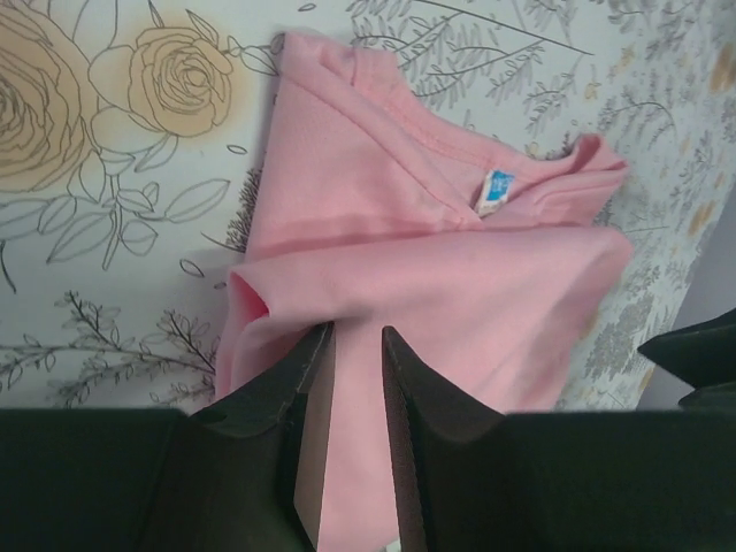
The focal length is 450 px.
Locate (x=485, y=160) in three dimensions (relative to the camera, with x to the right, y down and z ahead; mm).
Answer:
(58, -54, 204)

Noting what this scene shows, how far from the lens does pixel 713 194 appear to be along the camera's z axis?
0.509 m

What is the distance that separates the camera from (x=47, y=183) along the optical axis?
0.102 meters

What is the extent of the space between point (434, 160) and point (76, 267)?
0.432 ft

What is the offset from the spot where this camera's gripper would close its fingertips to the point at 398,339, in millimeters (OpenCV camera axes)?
(12, -1, -22)

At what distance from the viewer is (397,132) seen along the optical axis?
0.161 metres

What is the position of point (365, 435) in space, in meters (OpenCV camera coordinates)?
(0.003, 0.065, 0.190)

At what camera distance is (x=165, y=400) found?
0.142 metres

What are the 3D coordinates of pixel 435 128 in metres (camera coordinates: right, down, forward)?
(0.030, -0.060, 0.176)

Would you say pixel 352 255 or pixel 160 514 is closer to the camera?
pixel 160 514

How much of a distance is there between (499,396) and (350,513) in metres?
0.107

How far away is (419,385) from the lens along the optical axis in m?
0.092

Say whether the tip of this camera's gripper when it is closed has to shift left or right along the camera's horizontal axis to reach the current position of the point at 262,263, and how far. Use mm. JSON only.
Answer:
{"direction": "left", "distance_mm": 28}

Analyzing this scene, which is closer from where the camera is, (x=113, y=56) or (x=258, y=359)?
(x=113, y=56)

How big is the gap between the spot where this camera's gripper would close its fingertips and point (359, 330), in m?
0.017

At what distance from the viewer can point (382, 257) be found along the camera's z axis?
166 millimetres

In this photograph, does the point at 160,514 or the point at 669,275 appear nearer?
the point at 160,514

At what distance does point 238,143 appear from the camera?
128 mm

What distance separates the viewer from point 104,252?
11.5 cm

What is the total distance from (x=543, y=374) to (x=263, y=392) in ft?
0.795

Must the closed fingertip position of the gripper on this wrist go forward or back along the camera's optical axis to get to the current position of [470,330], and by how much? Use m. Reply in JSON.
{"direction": "forward", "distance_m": 0.060}

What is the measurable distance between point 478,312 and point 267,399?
14.2cm

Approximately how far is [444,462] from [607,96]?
11.32 inches

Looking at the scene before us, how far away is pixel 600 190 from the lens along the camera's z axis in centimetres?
28.2

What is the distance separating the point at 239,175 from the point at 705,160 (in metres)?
0.495

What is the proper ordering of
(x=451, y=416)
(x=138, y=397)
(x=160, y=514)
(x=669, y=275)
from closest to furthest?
(x=160, y=514), (x=451, y=416), (x=138, y=397), (x=669, y=275)

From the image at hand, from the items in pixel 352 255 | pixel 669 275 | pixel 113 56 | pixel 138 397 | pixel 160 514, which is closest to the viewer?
pixel 160 514
